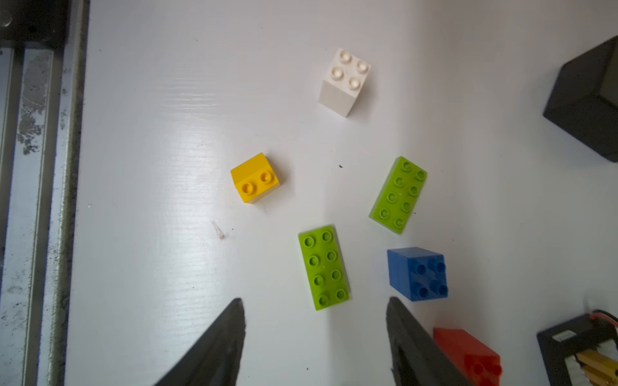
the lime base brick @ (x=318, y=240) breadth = 3.2 centimetres
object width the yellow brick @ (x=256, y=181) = 3.2 centimetres
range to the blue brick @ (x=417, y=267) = 16.5 centimetres
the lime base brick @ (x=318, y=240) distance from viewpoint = 19.5 centimetres
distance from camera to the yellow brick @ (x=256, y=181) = 18.0 centimetres
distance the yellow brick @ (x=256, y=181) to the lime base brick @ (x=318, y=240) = 7.3 centimetres
